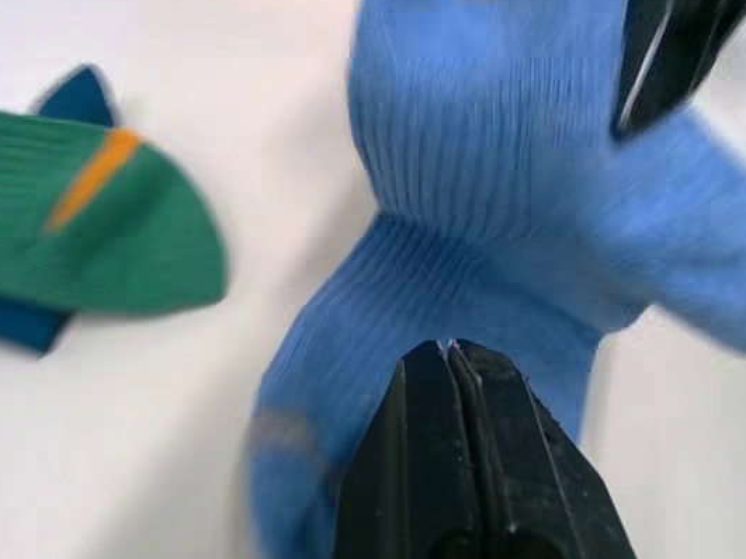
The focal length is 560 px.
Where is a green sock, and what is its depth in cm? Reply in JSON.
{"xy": [73, 216], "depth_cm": 14.6}
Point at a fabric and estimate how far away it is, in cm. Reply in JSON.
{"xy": [33, 326], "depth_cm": 15.1}
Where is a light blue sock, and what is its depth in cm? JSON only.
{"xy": [526, 235], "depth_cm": 11.1}
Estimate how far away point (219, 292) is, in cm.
16.9
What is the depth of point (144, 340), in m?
0.158
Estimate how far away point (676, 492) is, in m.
0.148
